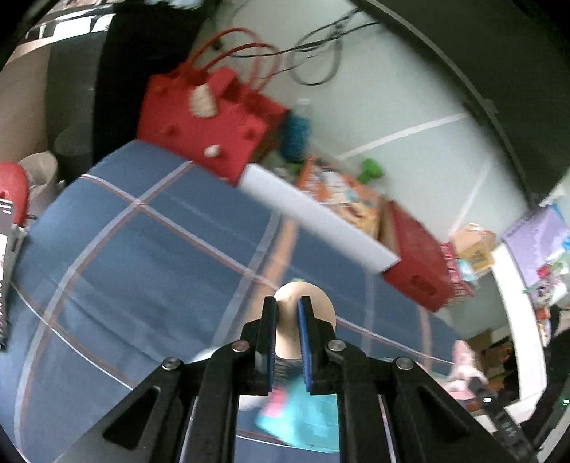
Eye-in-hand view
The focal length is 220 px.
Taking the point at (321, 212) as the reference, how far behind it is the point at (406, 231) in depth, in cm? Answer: 15.7 cm
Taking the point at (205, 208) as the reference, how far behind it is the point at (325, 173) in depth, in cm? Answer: 20.8 cm
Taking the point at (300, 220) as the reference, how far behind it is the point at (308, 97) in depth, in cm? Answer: 10.1 cm
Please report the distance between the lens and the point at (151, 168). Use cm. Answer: 33.6 cm
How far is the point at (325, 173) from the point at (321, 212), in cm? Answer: 14.7 cm
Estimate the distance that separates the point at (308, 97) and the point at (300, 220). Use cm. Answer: 39.0 cm
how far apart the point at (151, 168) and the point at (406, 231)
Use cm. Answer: 67.5 cm
